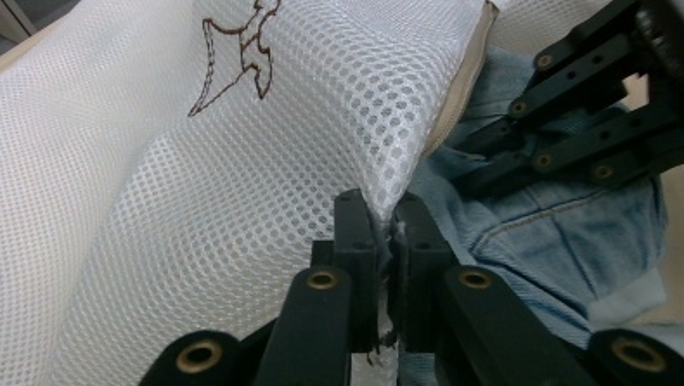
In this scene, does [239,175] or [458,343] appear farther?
[239,175]

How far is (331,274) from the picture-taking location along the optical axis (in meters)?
0.073

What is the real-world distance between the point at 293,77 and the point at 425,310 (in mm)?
119

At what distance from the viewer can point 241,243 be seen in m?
0.150

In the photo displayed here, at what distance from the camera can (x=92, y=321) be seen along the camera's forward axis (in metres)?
0.180

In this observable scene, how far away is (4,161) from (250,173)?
0.716 feet

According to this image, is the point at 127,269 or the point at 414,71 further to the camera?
the point at 127,269

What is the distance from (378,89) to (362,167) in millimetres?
27

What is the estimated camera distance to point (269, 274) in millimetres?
137

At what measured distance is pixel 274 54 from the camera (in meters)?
0.172

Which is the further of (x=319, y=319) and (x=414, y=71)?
(x=414, y=71)

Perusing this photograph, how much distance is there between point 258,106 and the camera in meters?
0.175

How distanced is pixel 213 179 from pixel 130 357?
88 mm

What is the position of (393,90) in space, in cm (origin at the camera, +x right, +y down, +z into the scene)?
(1.7, -3.3, 12.0)

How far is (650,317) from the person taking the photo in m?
0.215

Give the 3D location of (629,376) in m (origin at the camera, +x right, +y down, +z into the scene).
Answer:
(0.040, 0.025, 0.051)

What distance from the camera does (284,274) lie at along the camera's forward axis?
133mm

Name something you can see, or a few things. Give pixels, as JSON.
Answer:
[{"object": "mesh bag", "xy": [151, 212]}]
